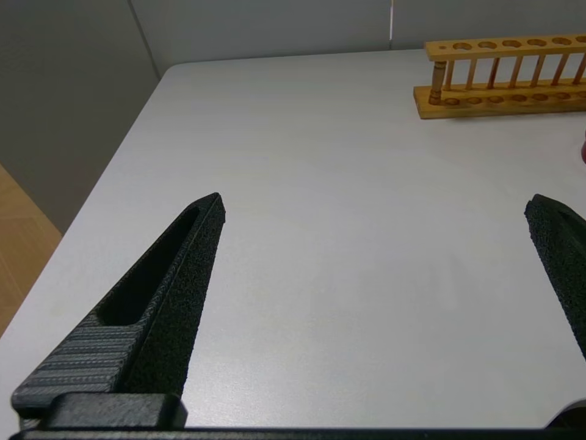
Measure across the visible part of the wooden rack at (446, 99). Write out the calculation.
Physical size ~ 7.8 cm
Edges: (508, 38), (512, 114)
Size in pixels = sqrt((512 - 508)**2 + (114 - 38)**2) = 76 px
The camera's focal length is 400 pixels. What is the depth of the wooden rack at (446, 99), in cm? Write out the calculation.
Distance = focal length * physical size / size in pixels = 400 * 7.8 / 76 = 41.1 cm
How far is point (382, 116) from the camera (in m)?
0.444
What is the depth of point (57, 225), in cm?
88.8
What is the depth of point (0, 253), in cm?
111.3
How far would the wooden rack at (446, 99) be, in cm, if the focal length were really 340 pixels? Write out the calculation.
Distance = focal length * physical size / size in pixels = 340 * 7.8 / 76 = 34.9 cm
